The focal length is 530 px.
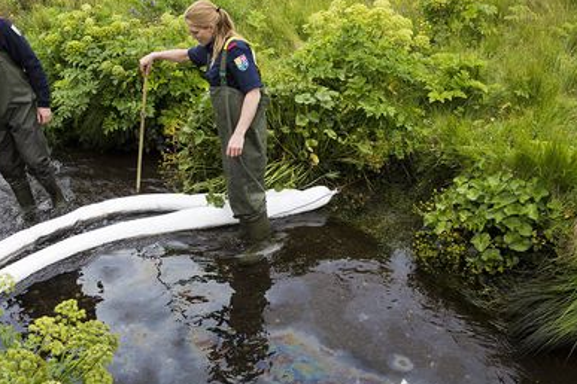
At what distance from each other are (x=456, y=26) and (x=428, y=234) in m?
4.63

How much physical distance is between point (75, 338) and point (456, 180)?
364 cm

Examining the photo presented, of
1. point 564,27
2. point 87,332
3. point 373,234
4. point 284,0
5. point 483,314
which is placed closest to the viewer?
point 87,332

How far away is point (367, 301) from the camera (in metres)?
4.56

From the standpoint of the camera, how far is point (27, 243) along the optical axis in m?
4.87

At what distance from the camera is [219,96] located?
440 centimetres

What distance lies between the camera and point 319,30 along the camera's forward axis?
670cm

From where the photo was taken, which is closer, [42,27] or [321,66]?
[321,66]

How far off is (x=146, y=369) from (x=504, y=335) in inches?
109

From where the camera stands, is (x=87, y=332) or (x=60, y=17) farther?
(x=60, y=17)

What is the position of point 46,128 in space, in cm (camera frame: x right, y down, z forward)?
(-330, -86, 704)

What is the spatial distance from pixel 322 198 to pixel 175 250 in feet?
5.48

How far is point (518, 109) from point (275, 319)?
3887 millimetres

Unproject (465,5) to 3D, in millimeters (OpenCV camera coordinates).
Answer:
(2594, -2746, 8625)

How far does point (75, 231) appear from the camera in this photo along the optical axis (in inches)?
207

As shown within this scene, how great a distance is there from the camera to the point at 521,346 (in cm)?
416

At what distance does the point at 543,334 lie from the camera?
13.3 ft

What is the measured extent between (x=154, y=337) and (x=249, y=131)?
6.25ft

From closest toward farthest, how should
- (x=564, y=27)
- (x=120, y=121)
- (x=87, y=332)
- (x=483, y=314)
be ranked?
(x=87, y=332)
(x=483, y=314)
(x=120, y=121)
(x=564, y=27)

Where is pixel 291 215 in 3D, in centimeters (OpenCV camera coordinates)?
(2, 26, 569)

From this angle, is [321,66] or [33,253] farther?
[321,66]

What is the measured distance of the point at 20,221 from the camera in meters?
5.56

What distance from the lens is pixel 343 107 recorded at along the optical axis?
6.01m
